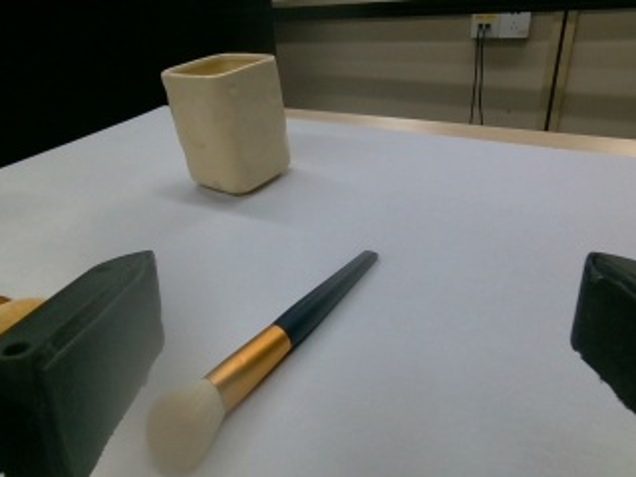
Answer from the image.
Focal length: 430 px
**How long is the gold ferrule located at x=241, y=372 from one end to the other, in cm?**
4.4 centimeters.

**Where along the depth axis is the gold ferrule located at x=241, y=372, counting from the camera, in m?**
0.203 meters.

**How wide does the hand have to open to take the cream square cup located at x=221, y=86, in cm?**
9.6 centimeters.

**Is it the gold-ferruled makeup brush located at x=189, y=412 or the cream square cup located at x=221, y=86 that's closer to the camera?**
The gold-ferruled makeup brush.

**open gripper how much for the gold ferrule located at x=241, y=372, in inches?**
0.7 inches.

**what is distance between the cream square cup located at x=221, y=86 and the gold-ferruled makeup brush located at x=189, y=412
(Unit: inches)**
9.9 inches.

